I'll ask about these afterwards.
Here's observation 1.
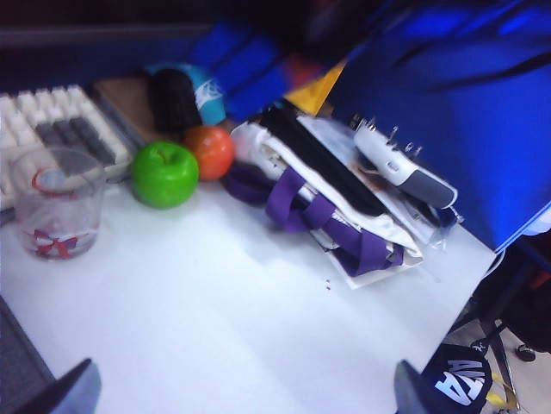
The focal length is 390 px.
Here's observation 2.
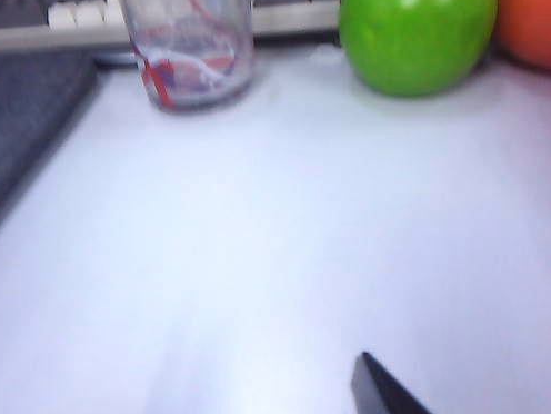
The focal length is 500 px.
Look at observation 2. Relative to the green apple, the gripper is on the left.
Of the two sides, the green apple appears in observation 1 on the left.
